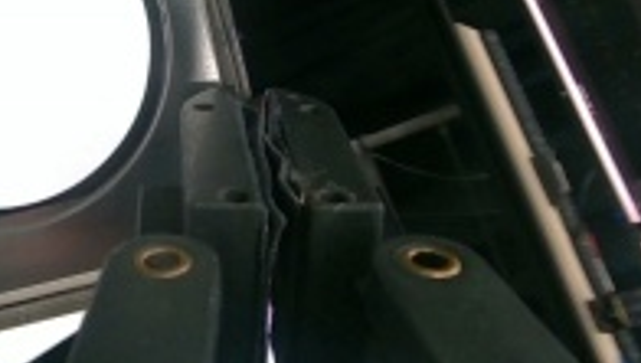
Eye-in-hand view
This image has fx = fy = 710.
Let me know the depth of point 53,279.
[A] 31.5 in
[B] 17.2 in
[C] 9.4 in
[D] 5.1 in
[D] 5.1 in
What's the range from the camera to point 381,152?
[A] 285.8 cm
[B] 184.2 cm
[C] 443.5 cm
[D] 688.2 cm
[B] 184.2 cm
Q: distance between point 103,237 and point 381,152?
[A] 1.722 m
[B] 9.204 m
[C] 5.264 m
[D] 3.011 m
[A] 1.722 m
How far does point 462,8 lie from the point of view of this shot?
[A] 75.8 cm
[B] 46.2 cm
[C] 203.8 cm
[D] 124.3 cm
[C] 203.8 cm
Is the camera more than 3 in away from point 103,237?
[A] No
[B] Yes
[B] Yes
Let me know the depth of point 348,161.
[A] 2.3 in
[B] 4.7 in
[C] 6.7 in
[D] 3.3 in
[D] 3.3 in
